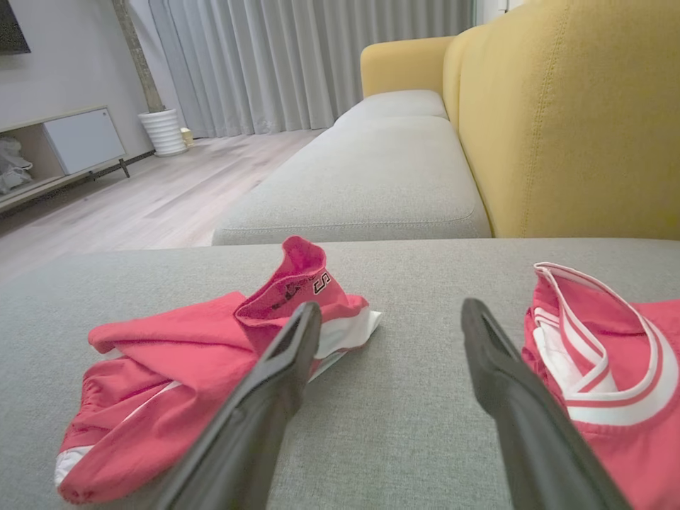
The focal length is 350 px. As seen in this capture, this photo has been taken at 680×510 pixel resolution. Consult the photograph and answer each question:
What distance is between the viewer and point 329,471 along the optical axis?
20.9cm

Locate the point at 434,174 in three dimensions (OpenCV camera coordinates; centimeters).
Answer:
(21.1, -17.9, 77.2)

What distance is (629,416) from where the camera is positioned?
0.532 feet

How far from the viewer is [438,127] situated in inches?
50.25

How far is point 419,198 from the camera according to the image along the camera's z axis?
0.676 meters

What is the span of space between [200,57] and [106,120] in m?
1.551

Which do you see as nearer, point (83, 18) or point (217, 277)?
point (217, 277)

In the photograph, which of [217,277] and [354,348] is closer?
[354,348]

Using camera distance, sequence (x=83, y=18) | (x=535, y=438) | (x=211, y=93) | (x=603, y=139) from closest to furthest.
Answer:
(x=535, y=438) → (x=603, y=139) → (x=83, y=18) → (x=211, y=93)

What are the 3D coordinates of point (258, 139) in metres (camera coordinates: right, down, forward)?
(-0.793, -1.138, 3.673)

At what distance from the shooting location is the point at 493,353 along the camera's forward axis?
78 millimetres

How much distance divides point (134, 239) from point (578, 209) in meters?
1.768

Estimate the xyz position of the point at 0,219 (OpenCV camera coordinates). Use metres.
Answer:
(-2.091, -0.217, 2.359)

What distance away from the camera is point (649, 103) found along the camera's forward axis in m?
0.414

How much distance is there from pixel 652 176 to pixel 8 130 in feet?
10.253

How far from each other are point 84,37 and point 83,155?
113.3 cm

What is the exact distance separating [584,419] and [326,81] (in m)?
3.910

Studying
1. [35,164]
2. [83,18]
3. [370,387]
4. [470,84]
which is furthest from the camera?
[83,18]

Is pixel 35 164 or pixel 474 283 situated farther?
pixel 35 164

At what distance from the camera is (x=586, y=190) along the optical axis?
48.1cm

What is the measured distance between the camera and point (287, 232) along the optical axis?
2.264 ft

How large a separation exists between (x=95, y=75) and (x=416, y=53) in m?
2.500

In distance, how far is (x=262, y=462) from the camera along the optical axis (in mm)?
67
